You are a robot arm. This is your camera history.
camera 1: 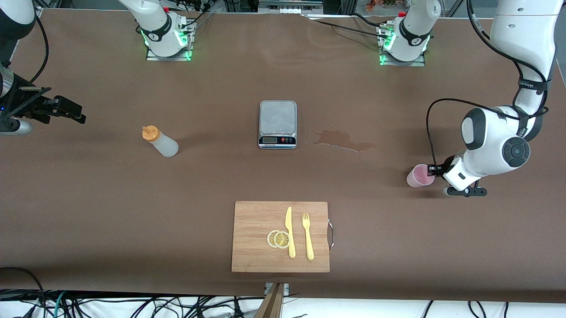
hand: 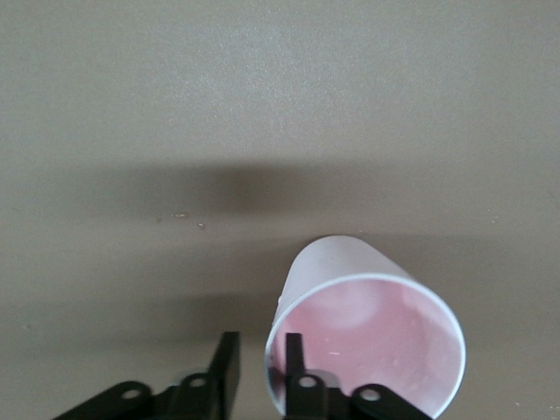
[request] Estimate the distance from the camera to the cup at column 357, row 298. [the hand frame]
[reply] Looks like 21cm.
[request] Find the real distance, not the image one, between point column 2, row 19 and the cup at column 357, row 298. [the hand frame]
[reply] 23cm
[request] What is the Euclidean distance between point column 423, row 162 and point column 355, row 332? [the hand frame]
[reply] 10cm or so.
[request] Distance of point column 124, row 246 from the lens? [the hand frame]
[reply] Point column 124, row 246 sits about 21cm away.
